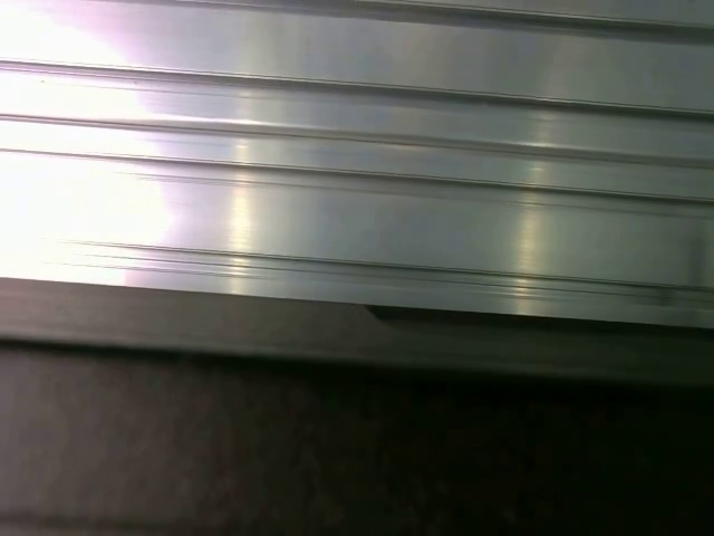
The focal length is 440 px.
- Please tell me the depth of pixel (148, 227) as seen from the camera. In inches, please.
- I'd say 8.6 inches.
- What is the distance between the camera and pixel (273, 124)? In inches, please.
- That's 7.9 inches.
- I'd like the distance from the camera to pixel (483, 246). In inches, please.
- It's 8.7 inches away.
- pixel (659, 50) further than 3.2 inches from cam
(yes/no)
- Yes
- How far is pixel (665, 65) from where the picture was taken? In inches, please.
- Somewhere near 7.8 inches.
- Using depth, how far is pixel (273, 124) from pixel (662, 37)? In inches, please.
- ~7.2 inches
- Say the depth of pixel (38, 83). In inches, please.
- Roughly 7.9 inches from the viewpoint.
